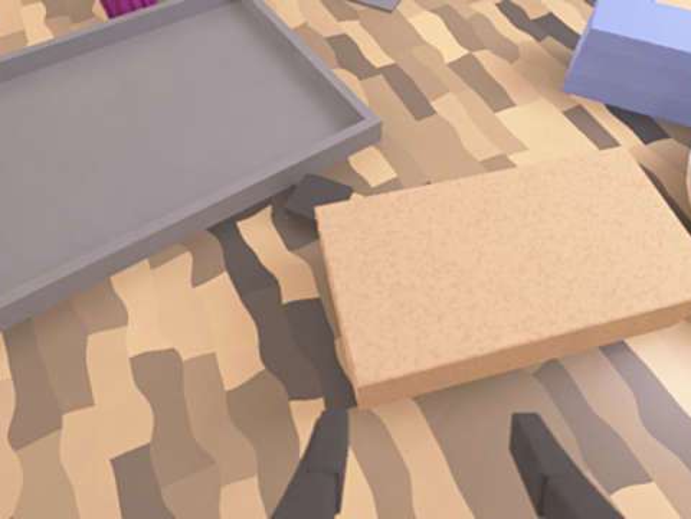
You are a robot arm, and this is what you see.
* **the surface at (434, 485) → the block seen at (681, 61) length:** 25 cm
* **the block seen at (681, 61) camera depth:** 22 cm
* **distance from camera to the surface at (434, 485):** 17 cm
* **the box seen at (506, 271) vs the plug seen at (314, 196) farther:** the plug
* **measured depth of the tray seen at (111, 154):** 25 cm
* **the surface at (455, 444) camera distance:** 17 cm
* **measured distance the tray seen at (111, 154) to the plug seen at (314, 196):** 12 cm
